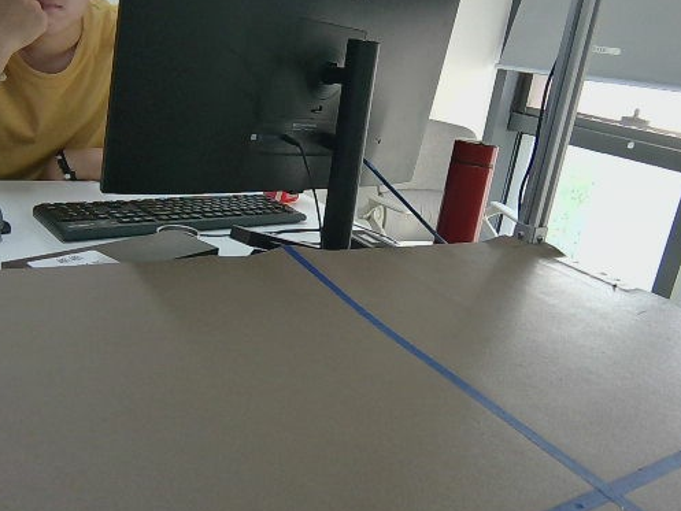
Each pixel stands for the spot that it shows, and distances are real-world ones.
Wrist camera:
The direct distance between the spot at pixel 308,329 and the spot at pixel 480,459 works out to 183 millimeters.
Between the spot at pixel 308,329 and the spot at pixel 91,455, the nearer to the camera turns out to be the spot at pixel 91,455.
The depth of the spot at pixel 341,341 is 512 millimeters.
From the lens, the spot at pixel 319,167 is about 849 millimeters away.
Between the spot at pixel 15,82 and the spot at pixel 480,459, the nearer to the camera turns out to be the spot at pixel 480,459.
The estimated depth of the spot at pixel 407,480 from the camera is 360 millimeters.
